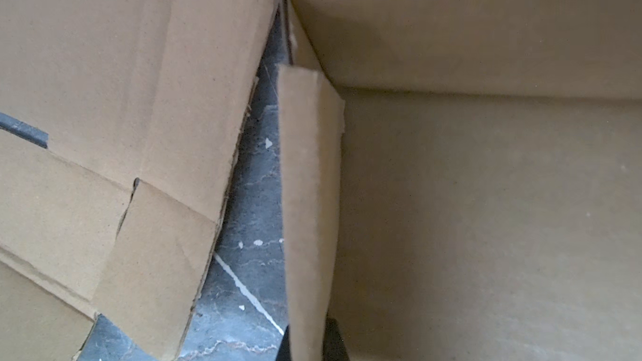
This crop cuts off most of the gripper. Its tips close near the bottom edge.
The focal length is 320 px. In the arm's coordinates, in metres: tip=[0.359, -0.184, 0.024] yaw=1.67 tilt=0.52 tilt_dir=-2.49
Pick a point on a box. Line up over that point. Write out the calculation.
Box: pixel (525, 170)
Going straight down, the gripper lands at: (322, 319)
Error right in the picture ≈ 0.059 m
Error up in the picture ≈ 0.049 m
Picture right, in the arm's axes = (cos(yaw), sin(yaw)) = (cos(1.67), sin(1.67)) = (-0.099, 0.995)
Picture up, in the arm's axes = (-sin(yaw), cos(yaw)) = (-0.995, -0.099)
Move = error right · picture right + error up · picture up = 0.059 · (-0.099, 0.995) + 0.049 · (-0.995, -0.099) = (-0.055, 0.054) m
New position = tip + move = (0.359, -0.184) + (-0.055, 0.054) = (0.304, -0.130) m
Distance to move = √((-0.055)² + 0.054²) = 0.077 m
Lined up before moving (within 0.02 m)? 0.077 ≥ 0.02, so no
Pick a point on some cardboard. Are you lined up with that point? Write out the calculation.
Cardboard: pixel (104, 37)
Going straight down, the gripper lands at: (322, 319)
Error right in the picture ≈ -0.091 m
Error up in the picture ≈ 0.097 m
Picture right, in the arm's axes = (cos(yaw), sin(yaw)) = (cos(1.67), sin(1.67)) = (-0.099, 0.995)
Picture up, in the arm's axes = (-sin(yaw), cos(yaw)) = (-0.995, -0.099)
Move = error right · picture right + error up · picture up = -0.091 · (-0.099, 0.995) + 0.097 · (-0.995, -0.099) = (-0.088, -0.100) m
New position = tip + move = (0.359, -0.184) + (-0.088, -0.100) = (0.271, -0.284) m
Distance to move = √((-0.088)² + (-0.100)²) = 0.133 m
Lined up (within 0.02 m)? 0.133 ≥ 0.02, so no
